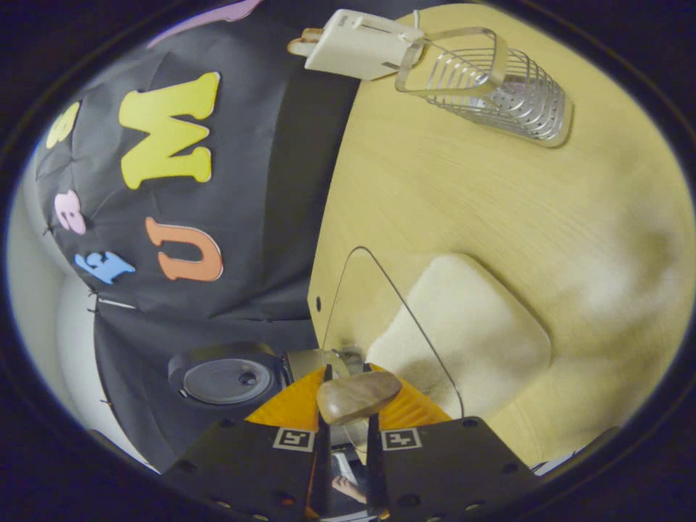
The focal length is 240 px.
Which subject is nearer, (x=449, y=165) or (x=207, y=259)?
(x=449, y=165)

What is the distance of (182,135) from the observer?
39.7 centimetres

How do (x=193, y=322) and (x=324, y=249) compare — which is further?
(x=193, y=322)

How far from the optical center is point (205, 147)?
1.501 ft

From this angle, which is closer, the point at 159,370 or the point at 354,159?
the point at 354,159

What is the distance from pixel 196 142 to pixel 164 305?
88.4 centimetres

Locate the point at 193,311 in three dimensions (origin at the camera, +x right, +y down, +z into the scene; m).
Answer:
(-0.749, 0.256, 0.949)

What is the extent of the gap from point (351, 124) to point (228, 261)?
66.0cm

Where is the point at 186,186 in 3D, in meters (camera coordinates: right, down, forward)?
(-0.448, -0.252, 0.529)

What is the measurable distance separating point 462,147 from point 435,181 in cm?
6.9

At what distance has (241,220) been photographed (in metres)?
0.679

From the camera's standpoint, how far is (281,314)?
44.40 inches

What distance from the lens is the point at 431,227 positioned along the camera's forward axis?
0.308 m

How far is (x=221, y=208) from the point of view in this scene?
0.624m

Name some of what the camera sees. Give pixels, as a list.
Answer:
- clear rice container [449,341]
- wooden spoon [358,396]
- toaster [355,45]

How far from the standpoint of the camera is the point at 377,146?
42.2 centimetres

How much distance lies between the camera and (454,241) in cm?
26.8

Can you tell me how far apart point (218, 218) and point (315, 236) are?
0.340 m
